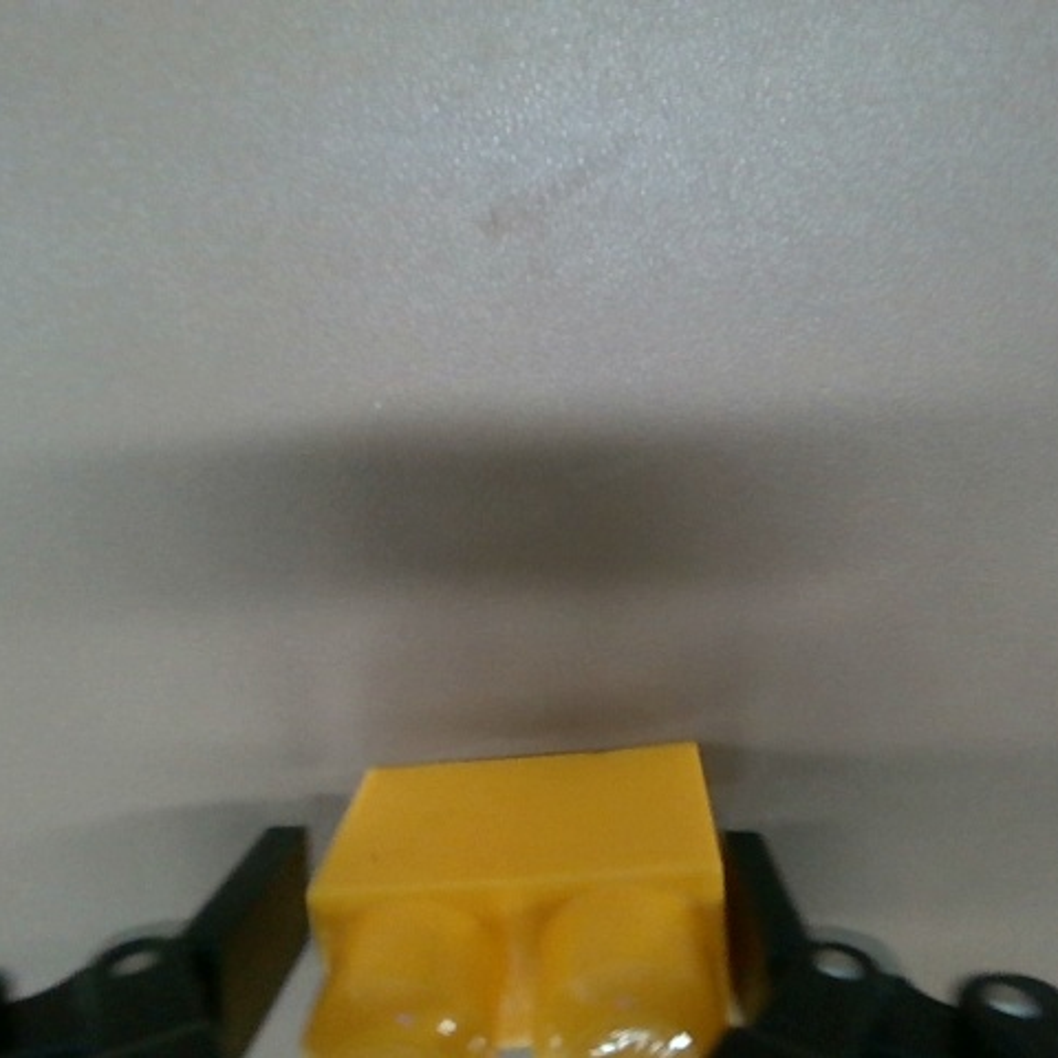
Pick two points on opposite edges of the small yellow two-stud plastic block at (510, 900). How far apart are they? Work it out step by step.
True size ≈ 6.2 cm
Edges: (309, 900), (721, 900)
Size in pixels = 721 - 309 = 412 px
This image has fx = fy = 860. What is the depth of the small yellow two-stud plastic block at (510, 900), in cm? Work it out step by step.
Distance = focal length · true size / size in pixels = 860 · 6.2 / 412 = 12.9 cm
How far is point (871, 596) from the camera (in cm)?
14.9
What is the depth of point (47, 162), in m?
0.134
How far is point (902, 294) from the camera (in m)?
0.137
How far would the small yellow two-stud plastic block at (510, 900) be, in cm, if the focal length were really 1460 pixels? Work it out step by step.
Distance = focal length · true size / size in pixels = 1460 · 6.2 / 412 = 22.0 cm
